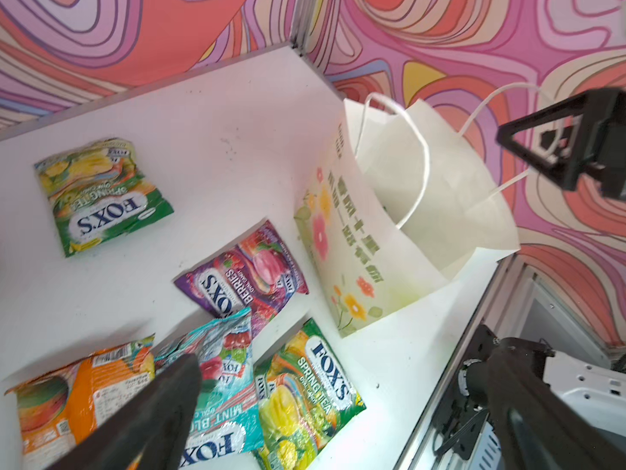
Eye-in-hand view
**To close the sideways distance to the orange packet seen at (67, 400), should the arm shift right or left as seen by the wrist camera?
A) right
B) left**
B)

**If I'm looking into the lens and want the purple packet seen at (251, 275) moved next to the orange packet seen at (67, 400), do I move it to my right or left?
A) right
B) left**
A)

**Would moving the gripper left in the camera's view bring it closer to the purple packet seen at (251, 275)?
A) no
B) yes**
B)

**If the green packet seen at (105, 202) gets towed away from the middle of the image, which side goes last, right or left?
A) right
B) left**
A)

